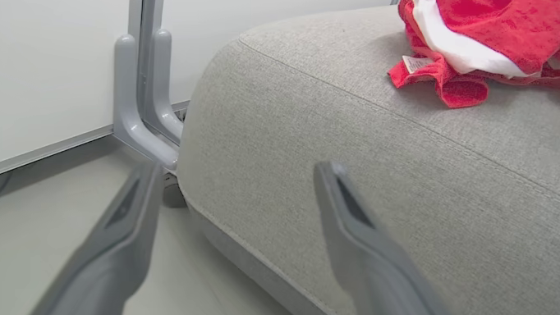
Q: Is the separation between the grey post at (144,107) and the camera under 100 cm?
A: yes
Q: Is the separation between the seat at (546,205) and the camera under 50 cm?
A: yes
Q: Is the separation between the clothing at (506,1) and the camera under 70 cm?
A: yes
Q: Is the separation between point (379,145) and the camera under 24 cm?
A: no
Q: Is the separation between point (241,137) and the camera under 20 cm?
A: no
